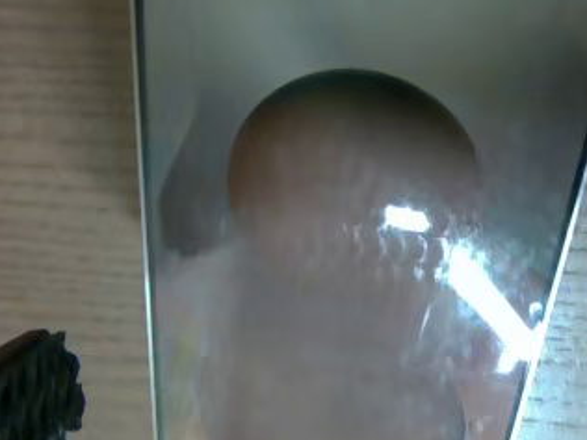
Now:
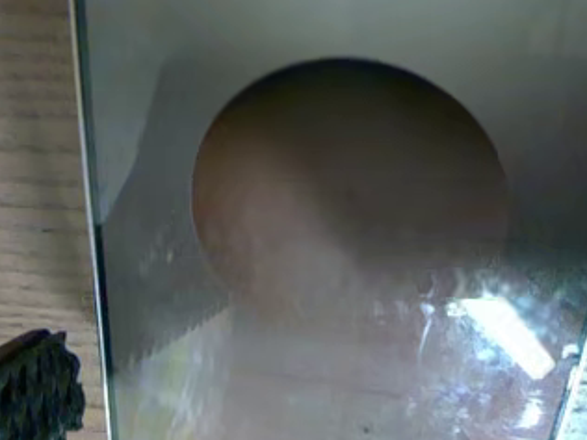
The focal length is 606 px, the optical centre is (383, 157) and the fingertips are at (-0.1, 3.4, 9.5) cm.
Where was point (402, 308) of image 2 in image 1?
[398, 273]
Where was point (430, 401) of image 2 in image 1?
[421, 353]
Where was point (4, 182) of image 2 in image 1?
[68, 169]
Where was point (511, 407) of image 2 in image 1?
[488, 355]
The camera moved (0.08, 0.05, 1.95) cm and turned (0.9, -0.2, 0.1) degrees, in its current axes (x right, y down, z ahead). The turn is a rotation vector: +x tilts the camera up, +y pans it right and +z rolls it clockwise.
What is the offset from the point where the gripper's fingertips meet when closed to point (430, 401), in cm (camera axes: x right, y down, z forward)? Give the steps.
Same point in image 1: (421, 353)
Lens distortion: small
Corrected for the turn = (421, 353) rotated by (-0.9, 0.2, -0.1) degrees = (424, 364)
Disparity in y = 364 - 401 = -37 px
Pixels from centre = 364 - 157 = 207 px
Depth = (focal length * move down - pixels from centre * move ahead) / disparity = (606 * 0.05 - 207 * 1.95) / (-37) = (30.3 - 403.65) / (-37) = -373.35 / (-37) = 10.1 cm
Right of the camera = (x - centre x) * depth / focal length = (430 - 383) * 10.1 / 606 = 0.8 cm
Down from the camera = (y - centre y) * depth / focal length = (401 - 157) * 10.1 / 606 = 4.1 cm
From the fingertips = (right, down, depth) - fingertips = (0.8, 4.1, 10.1) - (-0.1, 3.4, 9.5) = (0.9, 0.7, 0.6) cm
Between the fingers? yes
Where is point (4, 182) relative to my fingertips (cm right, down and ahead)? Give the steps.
Same point in image 1: (68, 169)
Lens distortion: small
Corrected for the turn = (68, 169) rotated by (-0.9, 0.2, -0.1) degrees = (71, 179)
Disparity in x = 71 - 4 = 67 px
Pixels from centre = 71 - 383 = -312 px
Depth = (focal length * move right - pixels from centre * move ahead) / disparity = (606 * 0.08 - (-312) * 1.95) / 67 = (48.48 - (-608.4)) / 67 = 656.88 / 67 = 9.8 cm
Right of the camera = (x - centre x) * depth / focal length = (4 - 383) * 9.8 / 606 = -6.1 cm
Down from the camera = (y - centre y) * depth / focal length = (182 - 157) * 9.8 / 606 = 0.4 cm
From the fingertips = (right, down, depth) - fingertips = (-6.1, 0.4, 9.8) - (-0.1, 3.4, 9.5) = (-6.0, -3.0, 0.3) cm
Between the fingers? no
